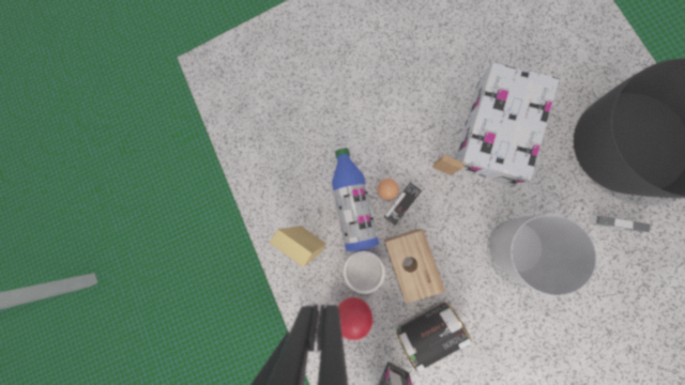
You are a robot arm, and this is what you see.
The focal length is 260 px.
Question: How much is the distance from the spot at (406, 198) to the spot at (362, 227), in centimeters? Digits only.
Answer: 11.0

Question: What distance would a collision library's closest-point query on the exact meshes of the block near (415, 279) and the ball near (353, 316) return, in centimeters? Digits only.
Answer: 6.5

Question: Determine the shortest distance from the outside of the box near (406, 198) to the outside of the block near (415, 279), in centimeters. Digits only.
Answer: 2.1

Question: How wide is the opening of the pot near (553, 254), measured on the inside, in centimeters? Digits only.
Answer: 12.1

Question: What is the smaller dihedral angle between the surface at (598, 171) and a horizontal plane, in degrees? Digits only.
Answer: 80

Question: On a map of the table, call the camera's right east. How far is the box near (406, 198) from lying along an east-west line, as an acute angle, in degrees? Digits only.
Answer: 52

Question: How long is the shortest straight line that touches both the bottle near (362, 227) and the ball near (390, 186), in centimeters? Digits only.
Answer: 2.0

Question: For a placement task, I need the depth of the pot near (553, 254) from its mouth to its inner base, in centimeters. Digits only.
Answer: 10.0

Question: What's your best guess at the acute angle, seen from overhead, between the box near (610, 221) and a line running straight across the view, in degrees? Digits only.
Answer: 10

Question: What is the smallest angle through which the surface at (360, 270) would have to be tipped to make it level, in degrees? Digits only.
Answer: 0

